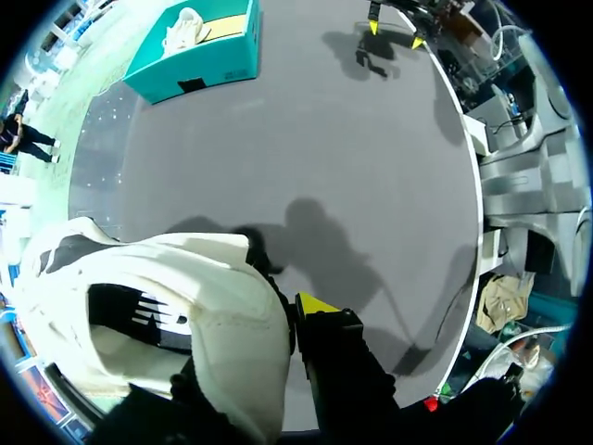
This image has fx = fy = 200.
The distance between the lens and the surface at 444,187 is 37 centimetres.
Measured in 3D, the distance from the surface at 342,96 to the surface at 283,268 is 39 centimetres.
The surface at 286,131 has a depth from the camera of 36 centimetres.
